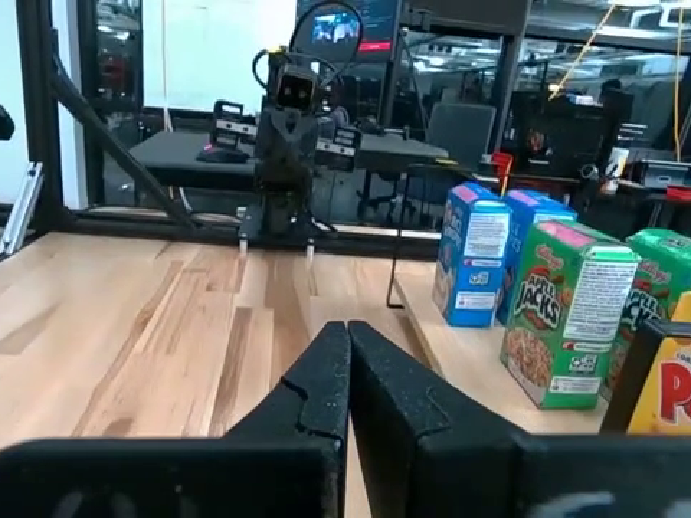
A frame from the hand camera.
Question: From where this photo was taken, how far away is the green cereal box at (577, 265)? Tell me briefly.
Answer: I'd say 30cm.

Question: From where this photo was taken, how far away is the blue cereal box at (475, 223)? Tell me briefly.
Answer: I'd say 42cm.

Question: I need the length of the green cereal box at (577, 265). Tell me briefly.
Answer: 13cm end to end.

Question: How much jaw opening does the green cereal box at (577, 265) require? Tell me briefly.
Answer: Something like 8cm.

